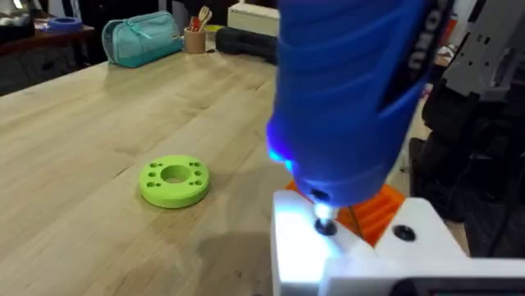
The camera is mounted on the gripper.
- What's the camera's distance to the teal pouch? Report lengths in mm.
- Approximately 719 millimetres.
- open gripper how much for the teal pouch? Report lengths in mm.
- Approximately 116 millimetres.
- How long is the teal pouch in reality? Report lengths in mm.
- Approximately 207 millimetres.
